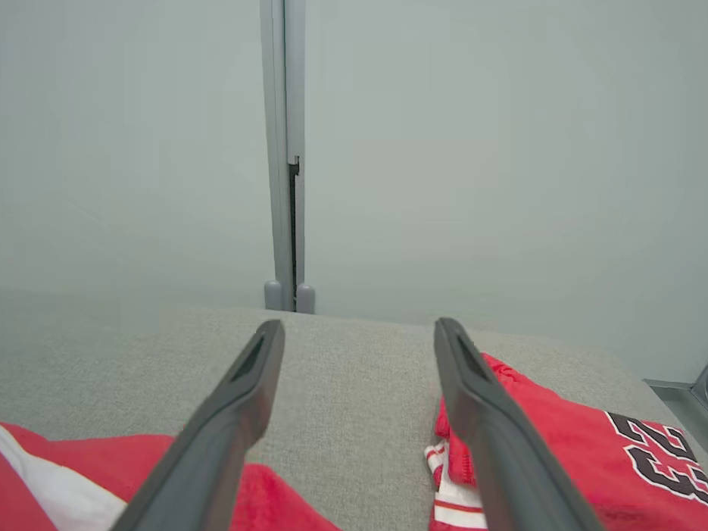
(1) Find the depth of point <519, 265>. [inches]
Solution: 29.5 inches
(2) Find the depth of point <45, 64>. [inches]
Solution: 26.6 inches
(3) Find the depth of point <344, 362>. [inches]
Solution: 15.1 inches
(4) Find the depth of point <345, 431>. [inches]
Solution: 11.6 inches
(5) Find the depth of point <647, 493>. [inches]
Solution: 9.0 inches
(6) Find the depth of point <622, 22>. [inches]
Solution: 22.8 inches
